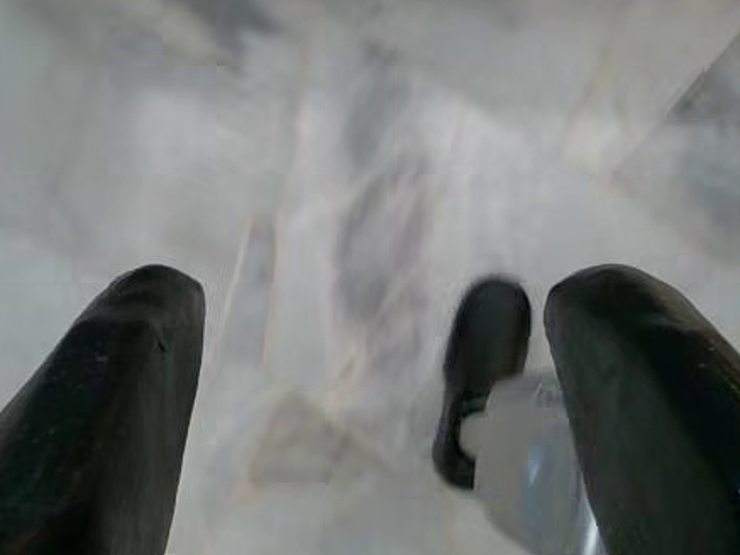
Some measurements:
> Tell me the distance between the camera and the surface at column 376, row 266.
63.1 cm
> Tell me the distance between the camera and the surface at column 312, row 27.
64.1 cm
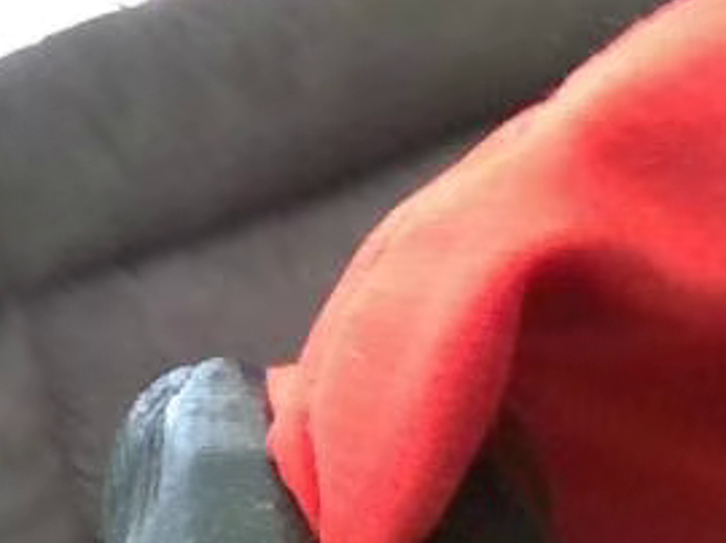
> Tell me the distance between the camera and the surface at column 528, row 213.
6.5 cm
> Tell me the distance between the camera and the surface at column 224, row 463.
6.7 cm
